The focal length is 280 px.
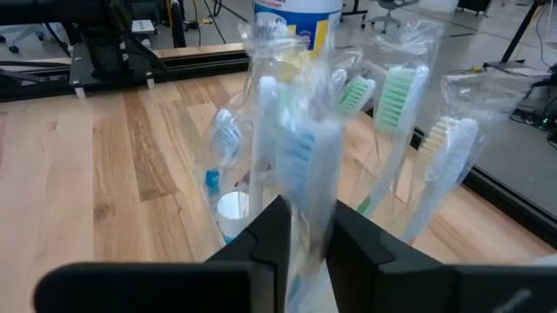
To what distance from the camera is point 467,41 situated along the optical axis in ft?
13.199

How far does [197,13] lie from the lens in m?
3.828

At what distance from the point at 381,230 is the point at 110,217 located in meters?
0.280

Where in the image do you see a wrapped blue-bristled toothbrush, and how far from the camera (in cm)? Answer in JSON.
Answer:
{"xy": [300, 165], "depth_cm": 8.3}

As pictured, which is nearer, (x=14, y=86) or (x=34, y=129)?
(x=34, y=129)

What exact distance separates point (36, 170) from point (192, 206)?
190 mm

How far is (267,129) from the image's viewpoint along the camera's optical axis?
0.086 m

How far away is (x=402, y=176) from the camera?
35.2cm

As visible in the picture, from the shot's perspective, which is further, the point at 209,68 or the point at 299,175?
the point at 209,68

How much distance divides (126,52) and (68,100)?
0.123 m

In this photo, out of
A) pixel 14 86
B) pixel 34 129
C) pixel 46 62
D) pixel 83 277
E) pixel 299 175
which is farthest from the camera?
pixel 46 62

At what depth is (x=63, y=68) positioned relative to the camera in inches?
19.28

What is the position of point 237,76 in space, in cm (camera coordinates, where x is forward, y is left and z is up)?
(55.5, 8.2, 15.8)

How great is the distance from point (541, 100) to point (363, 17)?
2.894 m

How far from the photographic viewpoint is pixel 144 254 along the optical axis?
24.7cm

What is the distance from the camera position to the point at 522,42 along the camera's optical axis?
3.335 m

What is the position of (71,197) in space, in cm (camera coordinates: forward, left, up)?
(29.1, 21.5, -4.2)

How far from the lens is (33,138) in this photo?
36.3 centimetres
